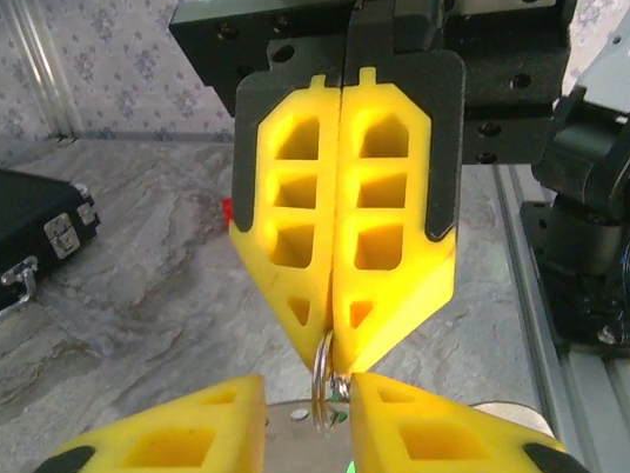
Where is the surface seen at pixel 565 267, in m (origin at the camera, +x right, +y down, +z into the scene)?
(0.211, 0.026, 0.393)

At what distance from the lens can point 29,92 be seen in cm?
75.7

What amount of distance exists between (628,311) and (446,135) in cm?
35.4

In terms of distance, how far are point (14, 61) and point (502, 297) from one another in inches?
31.51

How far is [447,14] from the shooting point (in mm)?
118

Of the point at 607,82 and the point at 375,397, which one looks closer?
the point at 375,397

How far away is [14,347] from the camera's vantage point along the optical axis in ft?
1.235

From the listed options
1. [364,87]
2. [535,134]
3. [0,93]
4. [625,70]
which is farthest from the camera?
[0,93]

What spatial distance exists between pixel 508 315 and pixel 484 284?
4.0 centimetres

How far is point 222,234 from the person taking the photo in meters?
0.496

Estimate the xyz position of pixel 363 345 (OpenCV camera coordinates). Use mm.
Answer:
(10, 23, 97)

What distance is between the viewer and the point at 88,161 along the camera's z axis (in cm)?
66.9

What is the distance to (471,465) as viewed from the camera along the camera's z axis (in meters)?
0.061

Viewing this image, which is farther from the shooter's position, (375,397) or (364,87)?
(364,87)

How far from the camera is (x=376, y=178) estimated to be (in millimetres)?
100

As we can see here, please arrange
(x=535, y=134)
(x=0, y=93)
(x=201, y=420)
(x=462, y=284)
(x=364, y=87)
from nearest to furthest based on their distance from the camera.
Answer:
(x=201, y=420), (x=364, y=87), (x=535, y=134), (x=462, y=284), (x=0, y=93)

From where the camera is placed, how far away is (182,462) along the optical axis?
7.3 cm

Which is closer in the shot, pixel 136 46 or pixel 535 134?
pixel 535 134

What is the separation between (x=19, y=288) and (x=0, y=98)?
0.456 meters

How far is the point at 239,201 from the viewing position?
0.351 ft

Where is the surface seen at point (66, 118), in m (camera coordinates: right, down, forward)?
(-0.454, -0.216, 0.816)

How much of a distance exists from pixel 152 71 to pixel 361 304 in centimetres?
75.4

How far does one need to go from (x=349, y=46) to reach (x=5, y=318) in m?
0.431
